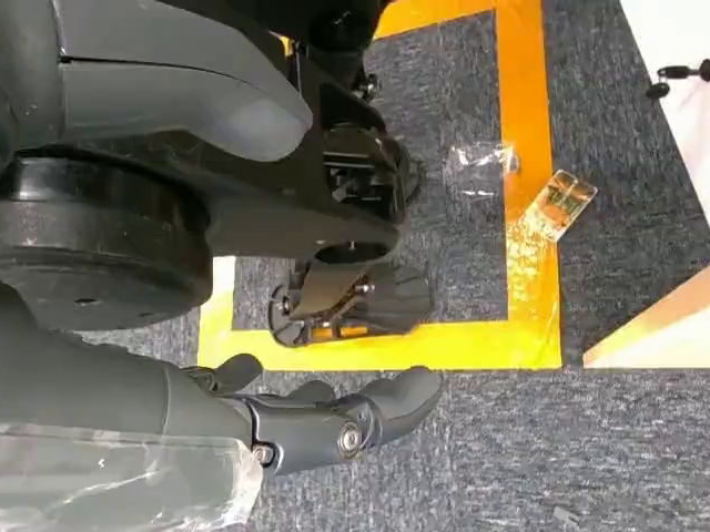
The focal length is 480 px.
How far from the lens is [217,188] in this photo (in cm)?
19.0

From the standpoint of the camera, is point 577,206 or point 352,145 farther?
point 577,206

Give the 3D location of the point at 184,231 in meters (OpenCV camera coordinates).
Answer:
(-0.066, -0.014, 0.181)

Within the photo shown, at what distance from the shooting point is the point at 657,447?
1.813ft

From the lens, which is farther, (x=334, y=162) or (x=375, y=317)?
(x=375, y=317)

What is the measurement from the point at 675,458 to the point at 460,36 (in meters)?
0.621

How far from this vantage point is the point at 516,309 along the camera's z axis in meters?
0.630

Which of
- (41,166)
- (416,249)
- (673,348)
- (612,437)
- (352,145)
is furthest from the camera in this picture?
(416,249)

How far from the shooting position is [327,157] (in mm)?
256

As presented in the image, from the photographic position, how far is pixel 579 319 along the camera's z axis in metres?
0.607

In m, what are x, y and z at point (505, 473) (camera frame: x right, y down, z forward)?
(0.179, 0.251, 0.591)

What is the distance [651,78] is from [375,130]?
1.777 feet

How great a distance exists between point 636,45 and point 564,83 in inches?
3.80

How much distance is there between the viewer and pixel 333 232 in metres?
0.265

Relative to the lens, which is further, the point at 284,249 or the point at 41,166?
the point at 284,249

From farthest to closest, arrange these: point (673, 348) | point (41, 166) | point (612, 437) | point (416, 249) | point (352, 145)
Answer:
point (416, 249) → point (612, 437) → point (673, 348) → point (352, 145) → point (41, 166)

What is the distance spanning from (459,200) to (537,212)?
101 mm

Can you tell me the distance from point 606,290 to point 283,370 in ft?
1.443

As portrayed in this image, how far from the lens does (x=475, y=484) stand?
59.7 centimetres

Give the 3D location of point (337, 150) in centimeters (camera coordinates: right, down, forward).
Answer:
(-1.0, -6.1, 25.5)

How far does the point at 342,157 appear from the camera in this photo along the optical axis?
257mm

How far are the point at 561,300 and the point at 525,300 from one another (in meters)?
0.042

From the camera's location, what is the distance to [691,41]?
0.545 meters
